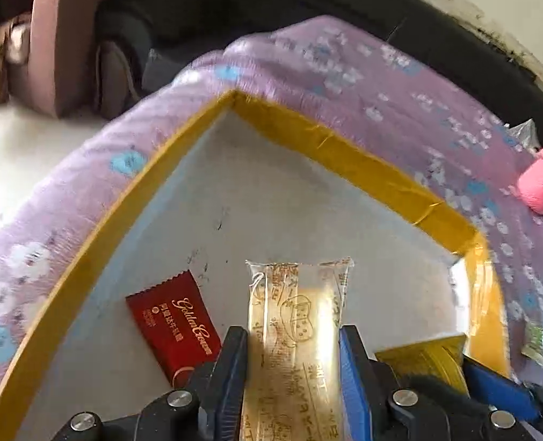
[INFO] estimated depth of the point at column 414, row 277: 21.8 centimetres
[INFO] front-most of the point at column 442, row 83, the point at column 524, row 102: The point at column 442, row 83
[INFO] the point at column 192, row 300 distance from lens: 14.9 centimetres
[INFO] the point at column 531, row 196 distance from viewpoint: 40.4 centimetres
